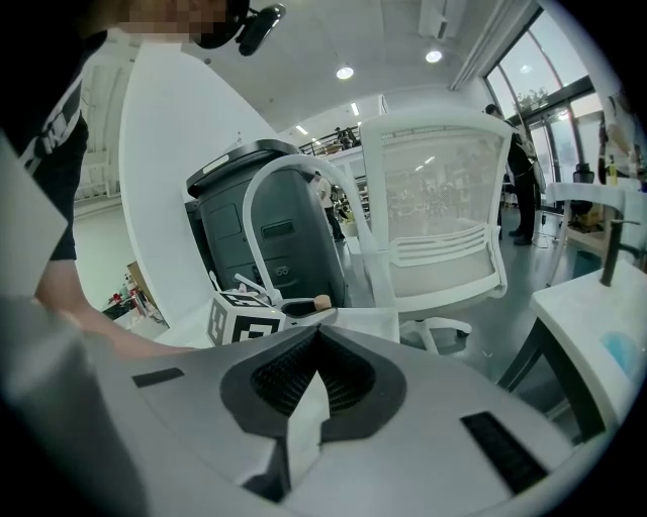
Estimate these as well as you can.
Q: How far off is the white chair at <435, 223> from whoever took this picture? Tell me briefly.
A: Its depth is about 35.0 cm.
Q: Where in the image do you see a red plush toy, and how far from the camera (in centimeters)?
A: I can't spot any red plush toy.
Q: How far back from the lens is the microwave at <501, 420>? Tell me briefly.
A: The camera can't see the microwave from here.
